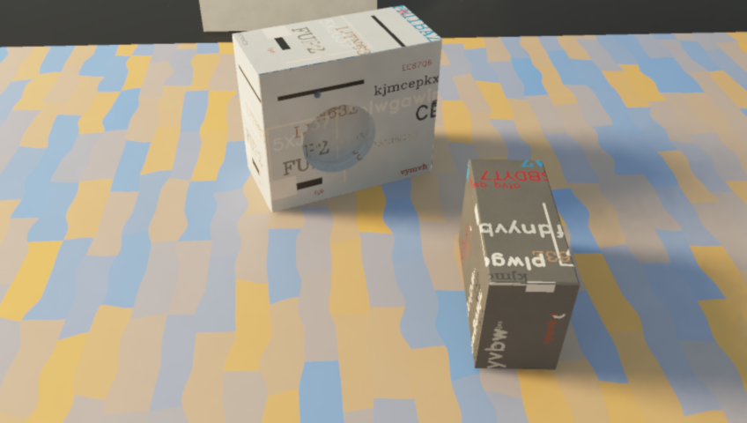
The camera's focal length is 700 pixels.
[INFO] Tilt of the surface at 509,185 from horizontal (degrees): 0
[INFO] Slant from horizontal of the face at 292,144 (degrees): 90
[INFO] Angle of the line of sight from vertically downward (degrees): 50
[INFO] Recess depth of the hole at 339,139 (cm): 1.1
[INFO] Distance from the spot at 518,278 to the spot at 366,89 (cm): 14.9
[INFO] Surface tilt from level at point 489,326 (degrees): 90
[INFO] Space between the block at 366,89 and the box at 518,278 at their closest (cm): 6.4
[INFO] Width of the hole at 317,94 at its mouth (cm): 0.4
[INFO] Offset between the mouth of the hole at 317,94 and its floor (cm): 0.5
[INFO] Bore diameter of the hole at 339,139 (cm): 4.5
